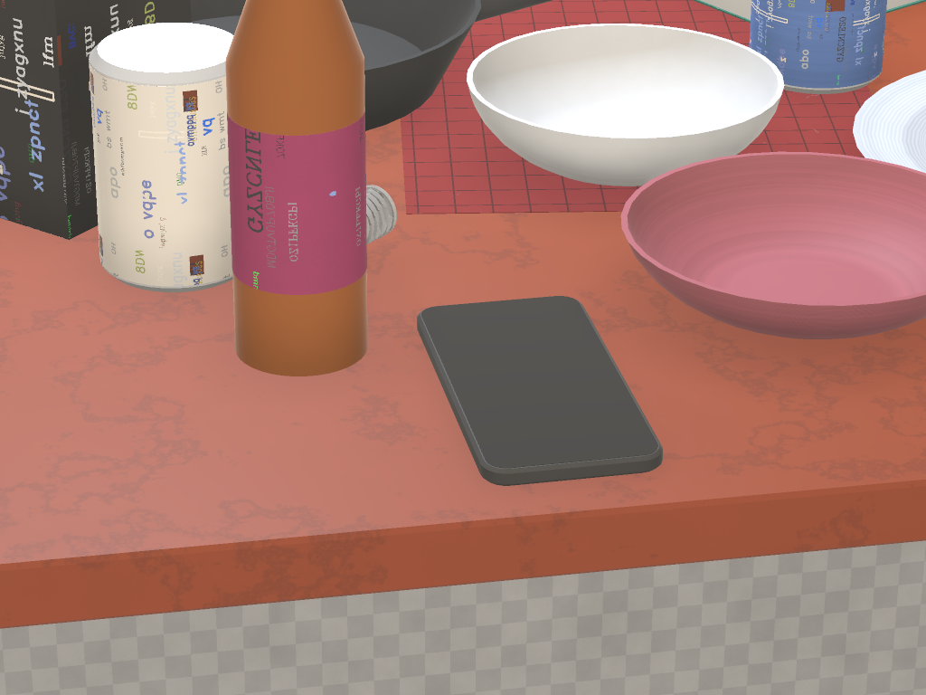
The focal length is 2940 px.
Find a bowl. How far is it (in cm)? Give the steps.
Position in the image: (623, 99)
Endpoints: (475, 104), (777, 104)
Span in the image = 777 - 475 = 302 px
True span ≈ 15.2 cm
Depth = focal length · true span / span in the image = 2940 · 15.2 / 302 = 148.0 cm
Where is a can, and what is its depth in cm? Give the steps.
Position in the image: (163, 156)
Endpoints: (159, 290), (161, 23)
Span in the image = √((161 - 159)² + (290 - 23)²) = 267 px
True span ≈ 12.6 cm
Depth = focal length · true span / span in the image = 2940 · 12.6 / 267 = 138.7 cm
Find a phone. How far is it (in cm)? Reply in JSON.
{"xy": [536, 391], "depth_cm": 127.4}
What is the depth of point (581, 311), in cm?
134.5
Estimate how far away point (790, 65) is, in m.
1.604
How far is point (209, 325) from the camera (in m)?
1.350
